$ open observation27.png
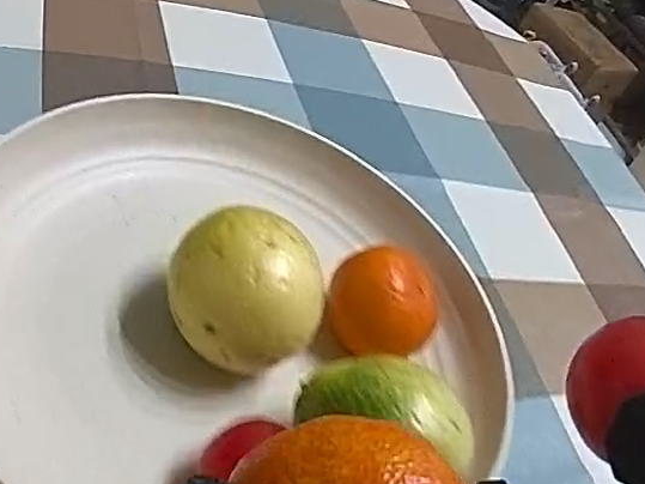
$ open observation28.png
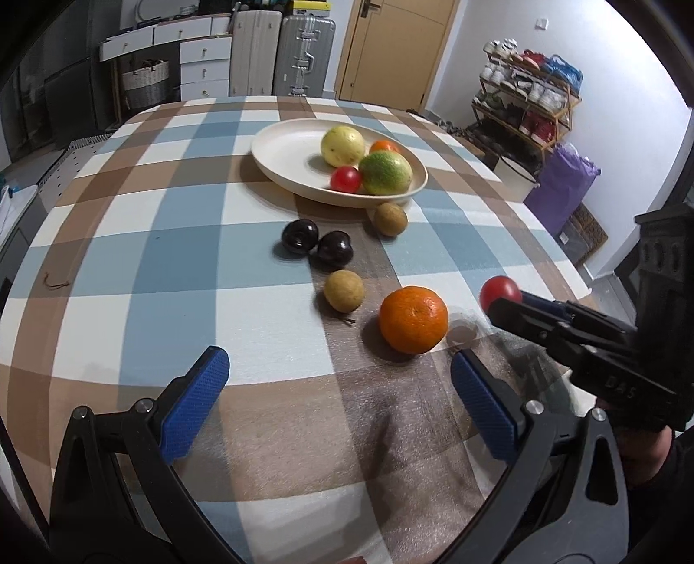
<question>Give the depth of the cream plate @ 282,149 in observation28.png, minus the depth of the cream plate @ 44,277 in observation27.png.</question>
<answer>6.0 centimeters</answer>
